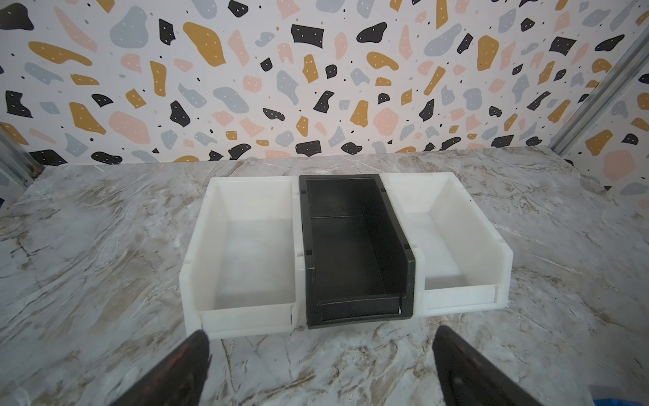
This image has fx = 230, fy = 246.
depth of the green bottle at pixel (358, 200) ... No green bottle in view.
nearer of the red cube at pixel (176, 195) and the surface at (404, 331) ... Not in this picture.
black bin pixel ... (409, 267)
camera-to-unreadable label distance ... No unreadable label in this image.
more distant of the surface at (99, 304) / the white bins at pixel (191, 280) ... The surface at (99, 304).
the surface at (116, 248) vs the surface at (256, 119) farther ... The surface at (256, 119).
